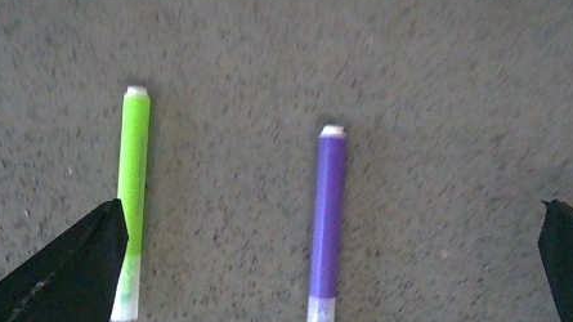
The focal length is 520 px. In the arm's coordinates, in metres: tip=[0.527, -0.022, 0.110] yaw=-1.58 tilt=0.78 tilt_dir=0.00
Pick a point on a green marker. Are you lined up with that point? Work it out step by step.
Green marker: at (137, 99)
Spot straight below the gripper: (293, 236)
Gap right in the picture ~ -0.092 m
Gap up in the picture ~ 0.075 m
Picture right, in the arm's axes = (cos(yaw), sin(yaw)) = (cos(-1.58), sin(-1.58)) = (-0.009, -1.000)
Picture up, in the arm's axes = (-sin(yaw), cos(yaw)) = (1.000, -0.009)
Move = gap right * picture right + gap up * picture up = -0.092 * (-0.009, -1.000) + 0.075 * (1.000, -0.009) = (0.076, 0.091) m
Goal = tip + move = (0.527, -0.022) + (0.076, 0.091) = (0.603, 0.069) m
Distance to move = sqrt(0.076**2 + 0.091**2) = 0.119 m
Lined up (within 0.02 m)? 0.119 >= 0.02, so no
